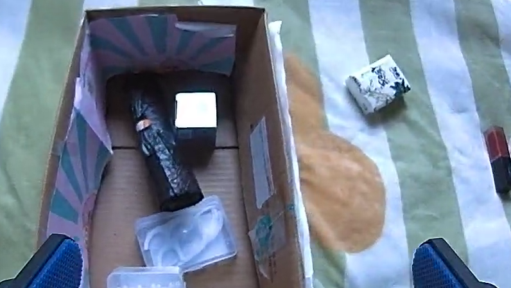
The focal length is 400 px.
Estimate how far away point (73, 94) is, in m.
0.302
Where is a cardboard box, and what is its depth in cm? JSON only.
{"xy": [281, 184], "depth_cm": 28.6}
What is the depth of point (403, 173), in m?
0.413
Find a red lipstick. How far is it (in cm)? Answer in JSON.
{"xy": [499, 160], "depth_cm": 42.2}
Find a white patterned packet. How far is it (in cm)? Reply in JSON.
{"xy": [379, 85], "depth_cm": 43.8}
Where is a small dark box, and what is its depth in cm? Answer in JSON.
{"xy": [196, 115], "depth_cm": 37.3}
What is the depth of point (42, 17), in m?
0.432
